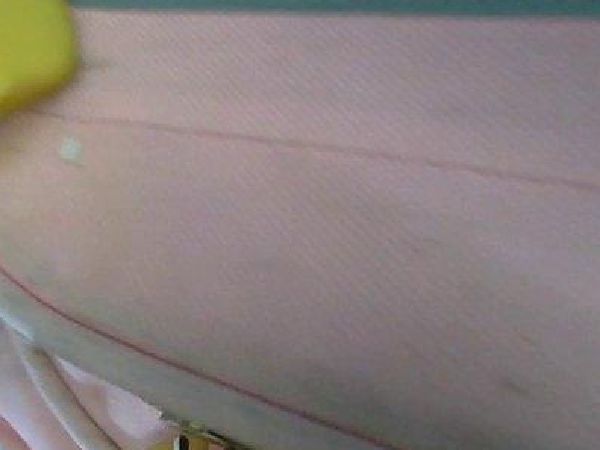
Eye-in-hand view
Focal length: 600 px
From the lens, the spot at pixel (81, 226) is about 9.0 cm away.
The distance separating the spot at pixel (326, 261) and the spot at pixel (82, 59) is roughly 5.5 cm.
From the viewpoint of this photo, the spot at pixel (470, 252) is 7.6 cm away.
